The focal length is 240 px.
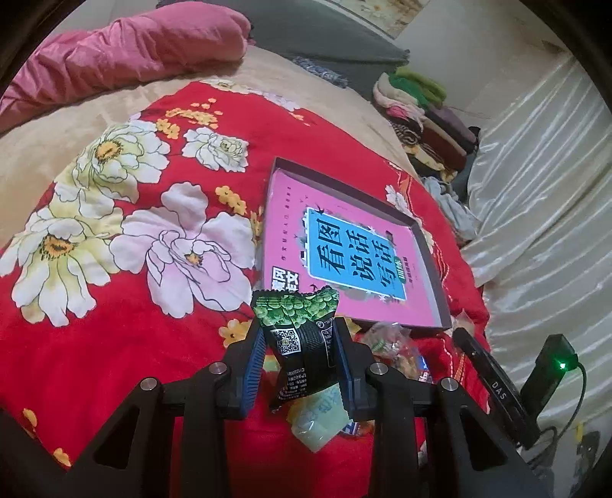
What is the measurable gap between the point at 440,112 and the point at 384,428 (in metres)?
2.08

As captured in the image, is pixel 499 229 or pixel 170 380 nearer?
pixel 170 380

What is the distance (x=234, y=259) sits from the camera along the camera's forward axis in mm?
238

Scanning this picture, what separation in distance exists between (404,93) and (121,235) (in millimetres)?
1889

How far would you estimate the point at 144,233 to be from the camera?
0.657ft

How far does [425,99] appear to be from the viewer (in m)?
1.29

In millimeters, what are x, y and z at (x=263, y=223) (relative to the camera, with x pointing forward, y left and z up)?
(239, 39, 40)

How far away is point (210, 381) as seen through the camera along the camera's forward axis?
66 mm

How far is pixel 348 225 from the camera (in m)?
0.36

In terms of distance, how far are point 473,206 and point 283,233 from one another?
73.39 inches

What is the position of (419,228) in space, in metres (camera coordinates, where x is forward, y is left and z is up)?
(0.423, -0.233, 0.066)

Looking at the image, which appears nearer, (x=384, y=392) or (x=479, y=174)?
(x=384, y=392)

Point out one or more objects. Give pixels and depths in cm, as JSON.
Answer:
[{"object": "green-black snack packet", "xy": [300, 341], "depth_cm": 10.6}]

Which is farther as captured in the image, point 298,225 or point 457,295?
point 457,295

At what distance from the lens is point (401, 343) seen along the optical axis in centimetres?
22.4

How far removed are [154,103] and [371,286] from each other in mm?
467

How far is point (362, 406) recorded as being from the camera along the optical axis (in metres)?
0.06

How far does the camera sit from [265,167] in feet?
1.11
